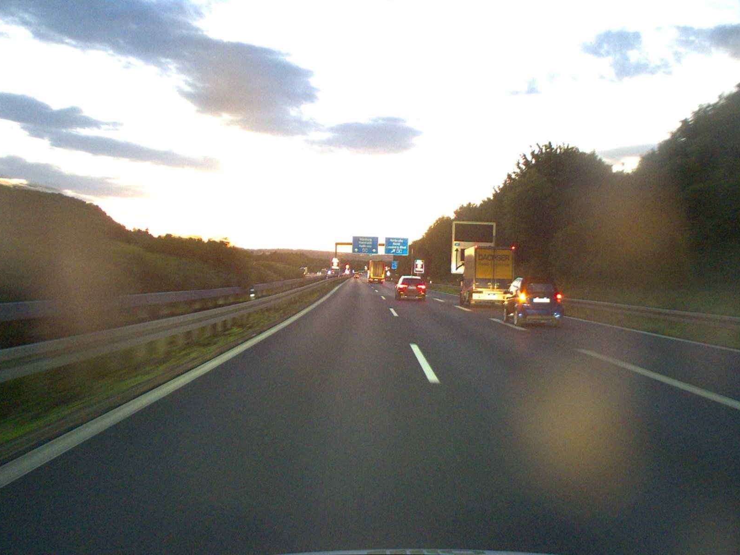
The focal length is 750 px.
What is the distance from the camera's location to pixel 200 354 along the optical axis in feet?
46.2

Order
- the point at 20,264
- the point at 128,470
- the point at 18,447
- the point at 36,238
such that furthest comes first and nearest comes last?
the point at 36,238 → the point at 20,264 → the point at 18,447 → the point at 128,470

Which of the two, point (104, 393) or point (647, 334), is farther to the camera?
point (647, 334)

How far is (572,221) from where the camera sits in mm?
60929

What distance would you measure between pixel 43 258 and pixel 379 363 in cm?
612

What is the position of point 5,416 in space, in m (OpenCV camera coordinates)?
(-3.95, 1.44, 8.19)

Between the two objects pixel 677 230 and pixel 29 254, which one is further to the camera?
pixel 677 230

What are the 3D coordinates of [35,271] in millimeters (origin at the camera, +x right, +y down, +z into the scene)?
(-4094, -73, 9246)

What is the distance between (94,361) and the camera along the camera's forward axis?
36.8ft

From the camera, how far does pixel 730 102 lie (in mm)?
46173

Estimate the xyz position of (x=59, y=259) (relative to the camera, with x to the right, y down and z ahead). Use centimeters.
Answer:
(-425, -23, 1032)

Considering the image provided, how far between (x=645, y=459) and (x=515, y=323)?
61.5 ft

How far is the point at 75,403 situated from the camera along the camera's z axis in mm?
9058

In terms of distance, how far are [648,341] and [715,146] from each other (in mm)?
29220

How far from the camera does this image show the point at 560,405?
9.06 meters

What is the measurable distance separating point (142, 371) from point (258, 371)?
1807 millimetres

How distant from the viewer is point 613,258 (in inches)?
1741

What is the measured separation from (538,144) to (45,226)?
71.3 metres

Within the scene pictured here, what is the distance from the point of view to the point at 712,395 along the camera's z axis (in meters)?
9.88

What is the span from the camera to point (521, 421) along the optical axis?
819 cm

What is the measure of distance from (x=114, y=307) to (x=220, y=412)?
333cm

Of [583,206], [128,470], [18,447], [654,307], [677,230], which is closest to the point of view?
[128,470]

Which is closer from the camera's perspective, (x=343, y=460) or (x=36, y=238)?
(x=343, y=460)
